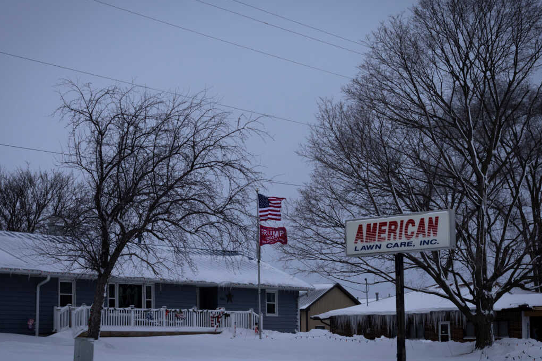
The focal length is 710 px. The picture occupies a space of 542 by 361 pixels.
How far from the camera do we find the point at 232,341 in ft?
97.3

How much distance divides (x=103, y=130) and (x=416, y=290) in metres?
12.4

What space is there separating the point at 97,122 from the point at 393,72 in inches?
428

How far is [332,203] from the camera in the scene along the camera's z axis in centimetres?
2671

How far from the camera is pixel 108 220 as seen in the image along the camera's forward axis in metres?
22.6

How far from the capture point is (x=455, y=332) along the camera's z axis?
40043mm

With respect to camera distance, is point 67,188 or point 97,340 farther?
point 67,188

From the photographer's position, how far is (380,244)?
882 inches

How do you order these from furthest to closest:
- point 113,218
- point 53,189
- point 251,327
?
point 53,189
point 251,327
point 113,218

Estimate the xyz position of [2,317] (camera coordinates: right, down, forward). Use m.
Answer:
(-10.30, 5.26, 27.34)

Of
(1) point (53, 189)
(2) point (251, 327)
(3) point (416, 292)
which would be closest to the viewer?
(2) point (251, 327)

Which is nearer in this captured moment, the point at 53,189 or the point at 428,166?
the point at 428,166

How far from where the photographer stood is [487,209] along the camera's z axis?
25.9 m

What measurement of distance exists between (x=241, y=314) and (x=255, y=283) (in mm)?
1813

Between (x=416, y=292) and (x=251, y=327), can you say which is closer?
(x=251, y=327)

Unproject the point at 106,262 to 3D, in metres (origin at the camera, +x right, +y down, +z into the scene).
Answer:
(-5.48, 2.73, 23.79)

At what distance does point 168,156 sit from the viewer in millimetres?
23017

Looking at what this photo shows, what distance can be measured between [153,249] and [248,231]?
341 centimetres

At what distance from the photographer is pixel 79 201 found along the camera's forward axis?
22.8m

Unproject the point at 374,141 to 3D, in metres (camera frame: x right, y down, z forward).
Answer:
(3.72, -1.40, 25.74)

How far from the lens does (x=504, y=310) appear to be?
3730 centimetres

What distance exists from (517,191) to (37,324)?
19067 mm

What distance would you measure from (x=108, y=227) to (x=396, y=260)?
925 cm
